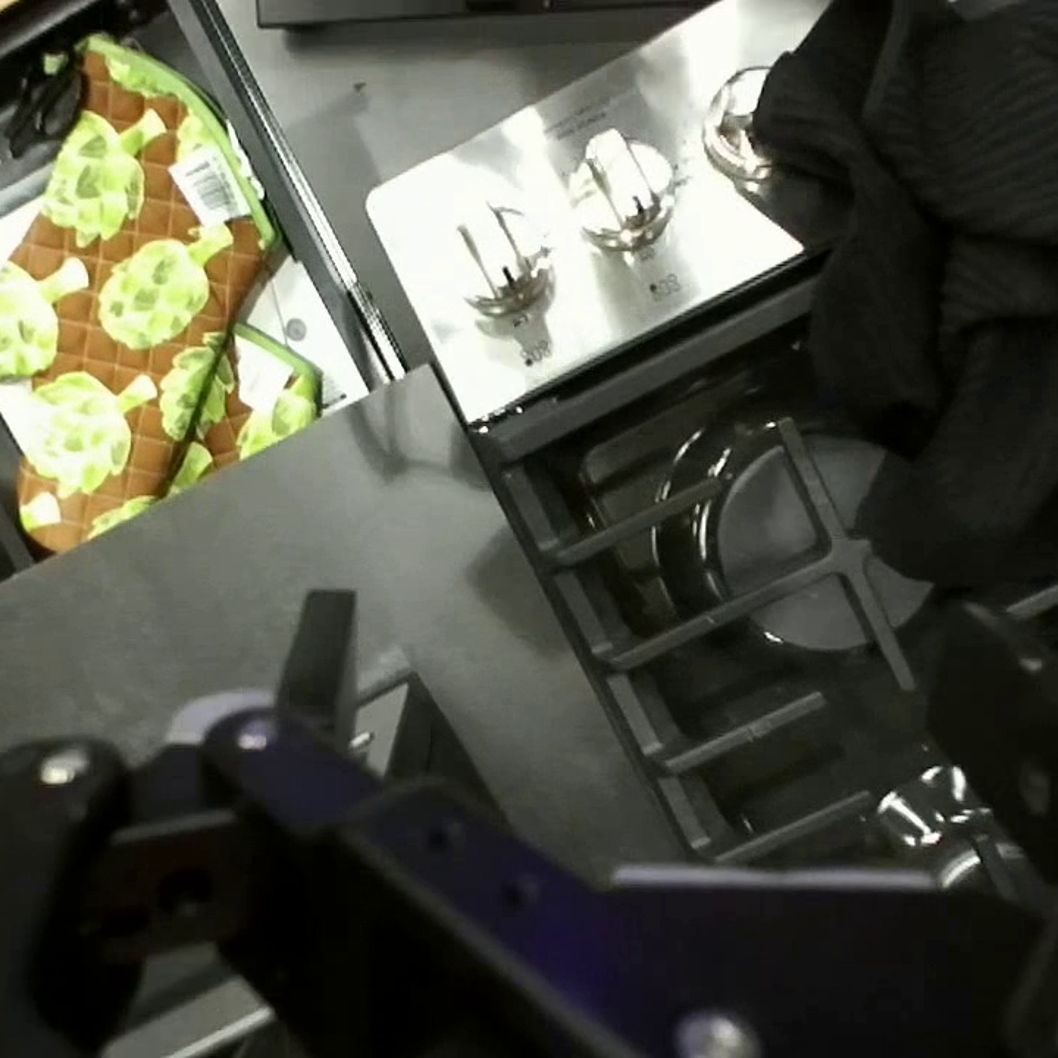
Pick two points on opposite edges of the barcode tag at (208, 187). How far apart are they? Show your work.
True size ≈ 4.6 cm
Opposite edges: (189, 154), (228, 220)
Size in pixels = √((228 - 189)² + (220 - 154)²) = 77 px
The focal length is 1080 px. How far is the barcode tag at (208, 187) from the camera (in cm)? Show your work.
Distance = focal length × true size / size in pixels = 1080 × 4.6 / 77 = 64.5 cm
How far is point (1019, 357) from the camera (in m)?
0.461
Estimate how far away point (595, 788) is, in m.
0.626
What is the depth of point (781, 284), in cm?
51.1
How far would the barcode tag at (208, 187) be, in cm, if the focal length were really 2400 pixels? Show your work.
Distance = focal length × true size / size in pixels = 2400 × 4.6 / 77 = 143.4 cm
